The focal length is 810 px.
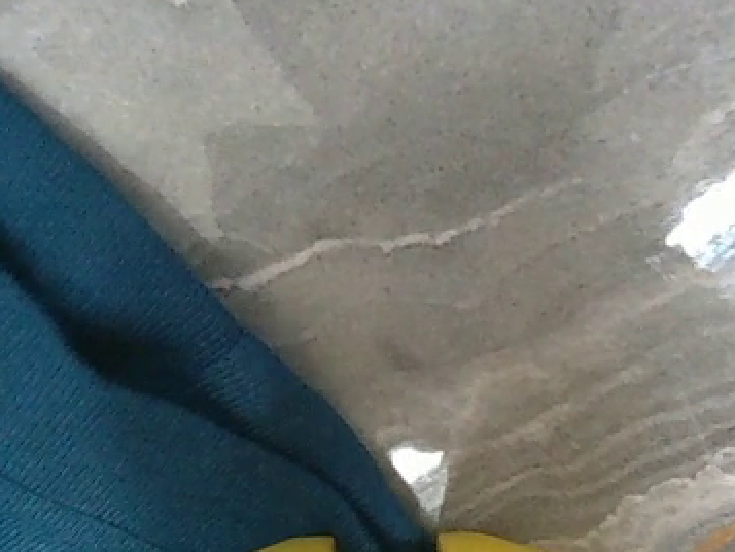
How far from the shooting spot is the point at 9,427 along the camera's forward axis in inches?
3.40

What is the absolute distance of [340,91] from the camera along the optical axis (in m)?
0.07

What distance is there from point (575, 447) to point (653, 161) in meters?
0.03

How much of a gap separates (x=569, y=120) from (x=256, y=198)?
1.18 inches

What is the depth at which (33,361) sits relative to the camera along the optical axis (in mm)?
84

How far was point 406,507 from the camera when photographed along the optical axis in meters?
0.09

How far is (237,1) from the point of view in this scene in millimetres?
70

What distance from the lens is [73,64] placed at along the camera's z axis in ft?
0.24

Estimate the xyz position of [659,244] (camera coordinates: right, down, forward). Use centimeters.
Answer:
(2.8, -0.3, 7.5)

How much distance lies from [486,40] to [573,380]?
35 millimetres

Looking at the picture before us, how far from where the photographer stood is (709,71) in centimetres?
6.9

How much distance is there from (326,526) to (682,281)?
0.05m

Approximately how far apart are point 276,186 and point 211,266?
0.01 meters

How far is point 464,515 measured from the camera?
0.09m

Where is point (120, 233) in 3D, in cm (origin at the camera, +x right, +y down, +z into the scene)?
(-2.4, -0.4, 7.9)

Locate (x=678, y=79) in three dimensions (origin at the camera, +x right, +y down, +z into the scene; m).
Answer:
(0.027, -0.017, 0.069)

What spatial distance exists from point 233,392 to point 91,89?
3.3 centimetres

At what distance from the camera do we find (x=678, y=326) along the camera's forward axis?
0.258 feet
